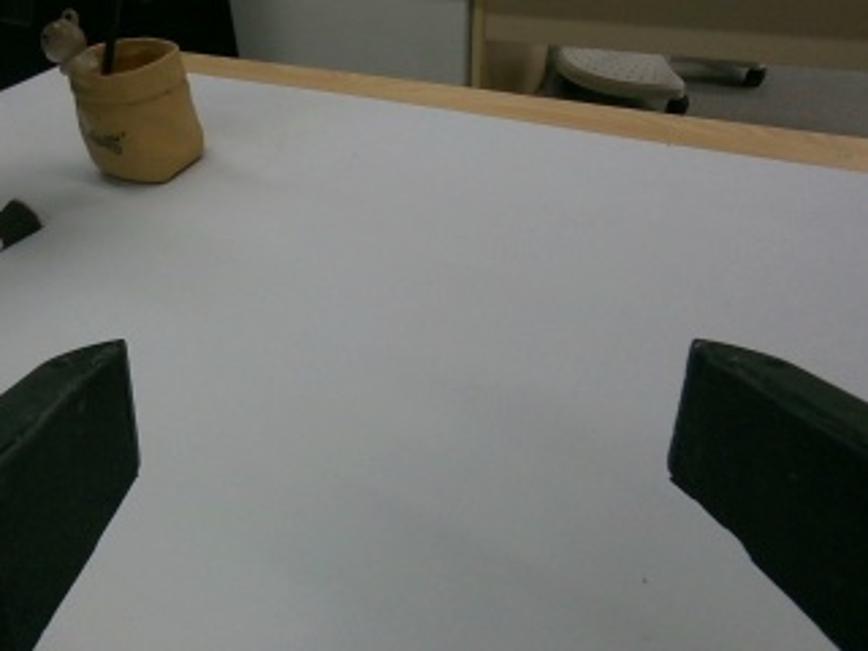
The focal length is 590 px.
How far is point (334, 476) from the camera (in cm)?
22.3
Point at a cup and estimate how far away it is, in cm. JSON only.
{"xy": [139, 128], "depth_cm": 38.3}
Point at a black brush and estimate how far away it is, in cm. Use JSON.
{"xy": [17, 223], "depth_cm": 36.9}
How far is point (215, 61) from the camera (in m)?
0.659
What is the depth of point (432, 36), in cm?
147.2
